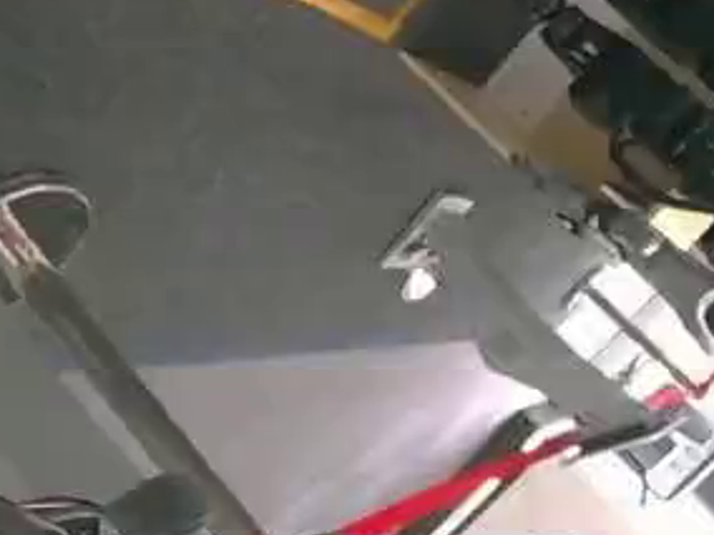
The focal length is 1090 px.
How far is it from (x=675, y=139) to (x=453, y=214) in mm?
1706

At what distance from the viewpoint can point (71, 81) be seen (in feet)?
6.428

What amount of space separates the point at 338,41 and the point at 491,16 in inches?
23.10

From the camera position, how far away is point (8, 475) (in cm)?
125.5

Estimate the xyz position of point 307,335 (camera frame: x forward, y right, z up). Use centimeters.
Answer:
(362.9, -16.2, -22.8)

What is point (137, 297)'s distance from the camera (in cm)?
267.2

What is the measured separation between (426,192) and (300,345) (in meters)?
0.681

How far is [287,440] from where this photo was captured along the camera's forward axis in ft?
14.090

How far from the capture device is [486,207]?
3.920 m

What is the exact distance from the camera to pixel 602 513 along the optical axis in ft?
23.398

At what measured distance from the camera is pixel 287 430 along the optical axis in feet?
13.749

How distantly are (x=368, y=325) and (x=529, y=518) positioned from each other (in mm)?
3832

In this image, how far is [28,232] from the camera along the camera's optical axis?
2.160 meters

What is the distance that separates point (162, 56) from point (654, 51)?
0.942m

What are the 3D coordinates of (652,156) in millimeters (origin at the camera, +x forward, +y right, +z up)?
(2003, 542, 202)

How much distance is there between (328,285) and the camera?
3.435m

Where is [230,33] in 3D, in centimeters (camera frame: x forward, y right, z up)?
(218.0, -25.2, 46.5)
